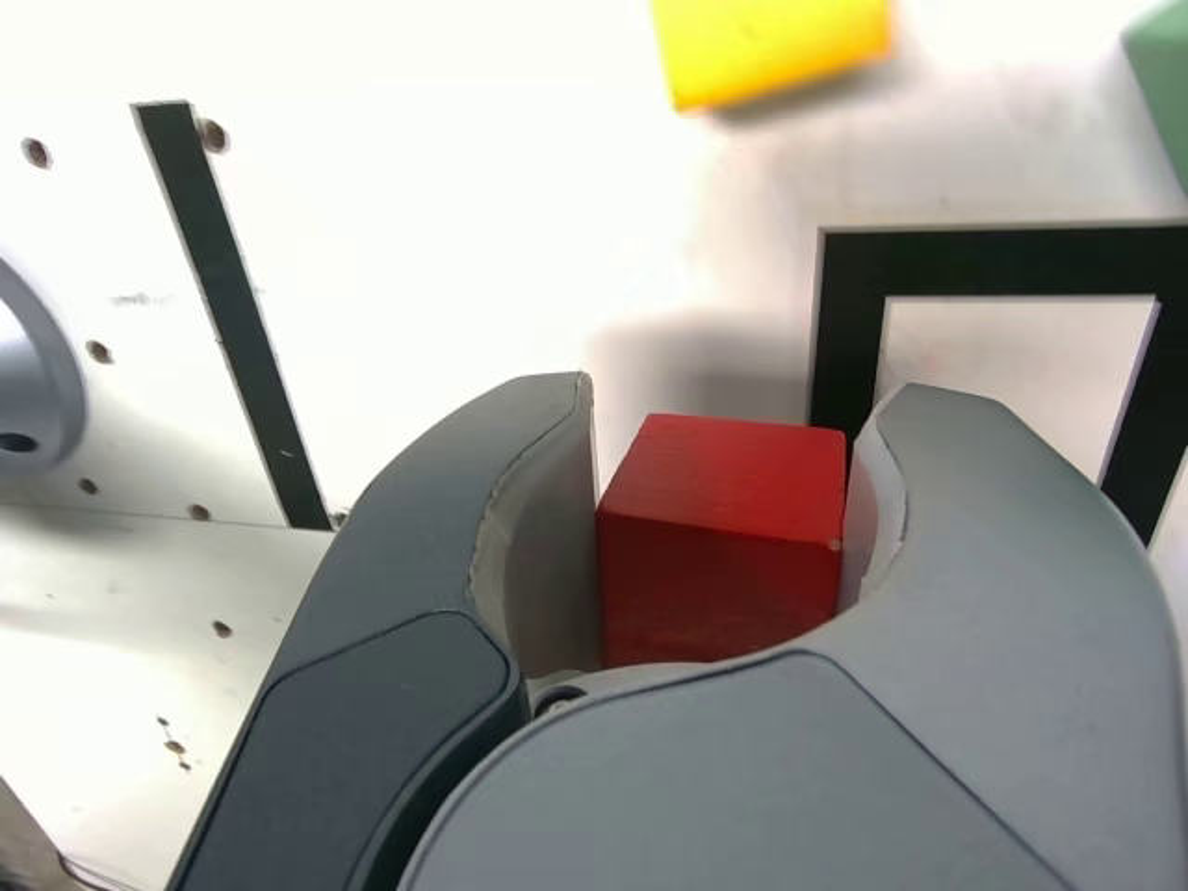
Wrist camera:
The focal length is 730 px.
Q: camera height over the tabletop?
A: 19 cm.
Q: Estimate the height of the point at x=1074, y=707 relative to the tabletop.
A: 15 cm.
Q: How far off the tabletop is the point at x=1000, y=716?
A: 15 cm.
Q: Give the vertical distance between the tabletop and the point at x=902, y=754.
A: 15 cm.
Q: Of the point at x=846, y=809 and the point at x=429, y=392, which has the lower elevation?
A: The point at x=429, y=392.
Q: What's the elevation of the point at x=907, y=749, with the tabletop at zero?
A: 15 cm.
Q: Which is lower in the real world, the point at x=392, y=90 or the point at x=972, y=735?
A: The point at x=392, y=90.
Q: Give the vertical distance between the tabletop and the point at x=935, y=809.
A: 16 cm.
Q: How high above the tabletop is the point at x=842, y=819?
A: 16 cm.
